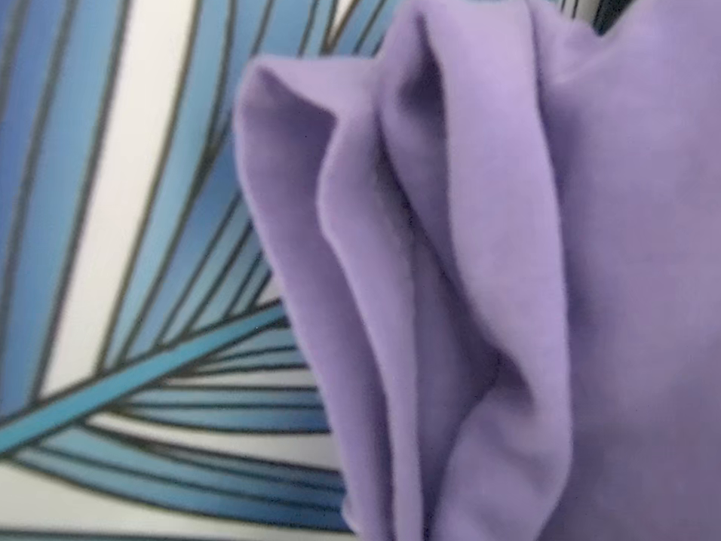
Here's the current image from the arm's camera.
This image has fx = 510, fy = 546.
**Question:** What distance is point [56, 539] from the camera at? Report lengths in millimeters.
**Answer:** about 67 mm

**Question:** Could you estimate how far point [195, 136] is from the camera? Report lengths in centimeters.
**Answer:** about 6.8 cm

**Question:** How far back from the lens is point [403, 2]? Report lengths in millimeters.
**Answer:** about 79 mm

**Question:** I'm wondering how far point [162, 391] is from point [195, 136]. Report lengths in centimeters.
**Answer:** about 3.2 cm

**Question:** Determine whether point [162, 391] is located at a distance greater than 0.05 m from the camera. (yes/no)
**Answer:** yes

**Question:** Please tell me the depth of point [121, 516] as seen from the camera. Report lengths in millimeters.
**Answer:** about 69 mm

